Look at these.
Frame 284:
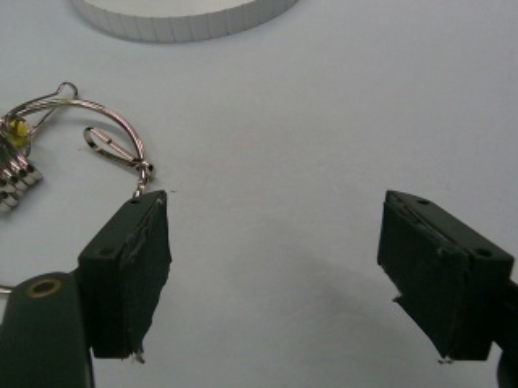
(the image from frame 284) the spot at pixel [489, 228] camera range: 13.9 cm.
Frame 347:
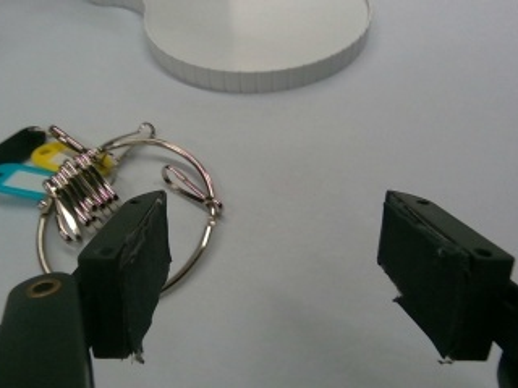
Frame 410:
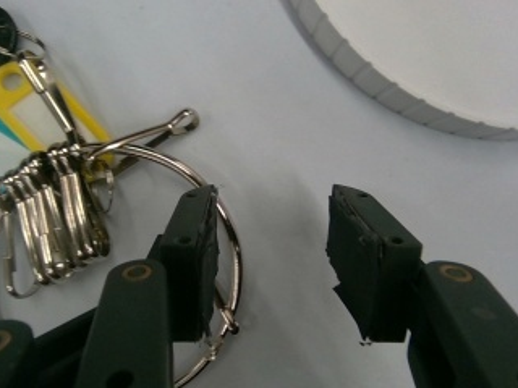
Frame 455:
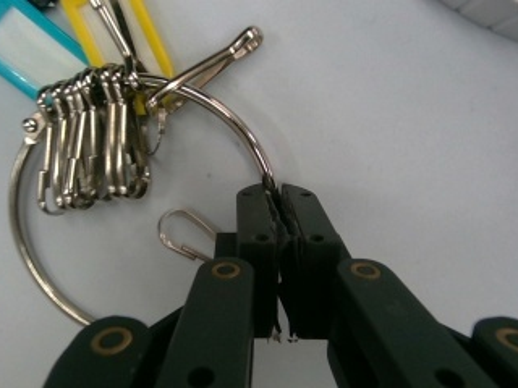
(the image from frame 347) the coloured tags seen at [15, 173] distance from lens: 18.1 cm.
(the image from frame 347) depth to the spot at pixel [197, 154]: 19.6 cm.
